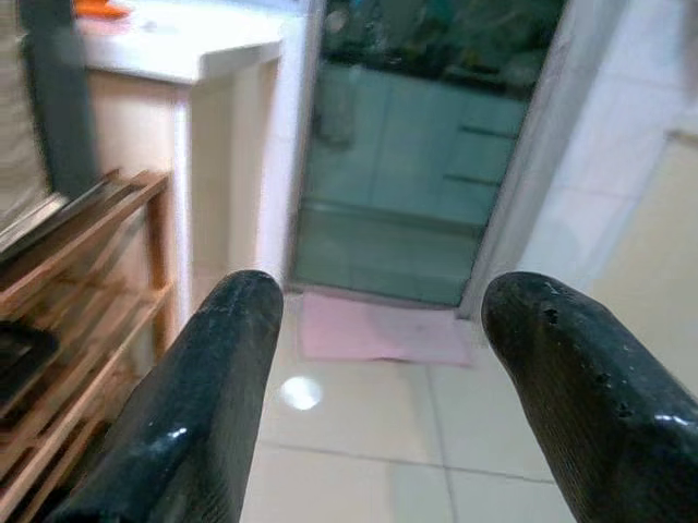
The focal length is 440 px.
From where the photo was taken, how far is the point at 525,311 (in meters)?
0.084

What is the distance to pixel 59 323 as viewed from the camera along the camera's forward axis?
55.8 cm

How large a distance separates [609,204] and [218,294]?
1.226 meters

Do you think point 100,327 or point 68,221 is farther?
point 100,327

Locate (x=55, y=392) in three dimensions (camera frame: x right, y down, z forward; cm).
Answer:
(-32.1, 14.9, 49.0)

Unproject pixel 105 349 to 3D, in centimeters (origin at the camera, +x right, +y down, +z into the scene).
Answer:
(-31.3, 11.9, 57.7)

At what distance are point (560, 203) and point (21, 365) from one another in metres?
1.118

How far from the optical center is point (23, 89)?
0.334 m

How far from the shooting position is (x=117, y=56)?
0.520m

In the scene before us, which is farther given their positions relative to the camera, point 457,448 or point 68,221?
point 457,448

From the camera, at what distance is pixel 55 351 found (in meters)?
0.510

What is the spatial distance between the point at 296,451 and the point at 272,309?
0.934 m

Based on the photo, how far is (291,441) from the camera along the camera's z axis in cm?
95.7

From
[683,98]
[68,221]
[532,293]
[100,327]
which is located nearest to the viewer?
[532,293]

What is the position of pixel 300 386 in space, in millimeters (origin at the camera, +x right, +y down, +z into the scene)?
(-113, 319, 1101)

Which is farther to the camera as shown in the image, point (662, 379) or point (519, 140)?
point (519, 140)

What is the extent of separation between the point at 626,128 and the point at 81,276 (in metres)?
1.127

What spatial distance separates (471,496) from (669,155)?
878 millimetres

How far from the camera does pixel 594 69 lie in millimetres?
955

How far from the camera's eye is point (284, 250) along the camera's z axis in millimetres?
1208

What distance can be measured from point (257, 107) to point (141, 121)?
395mm

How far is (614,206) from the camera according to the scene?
1.094m

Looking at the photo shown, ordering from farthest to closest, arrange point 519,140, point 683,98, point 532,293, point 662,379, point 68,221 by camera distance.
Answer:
point 519,140 > point 683,98 > point 68,221 > point 532,293 > point 662,379
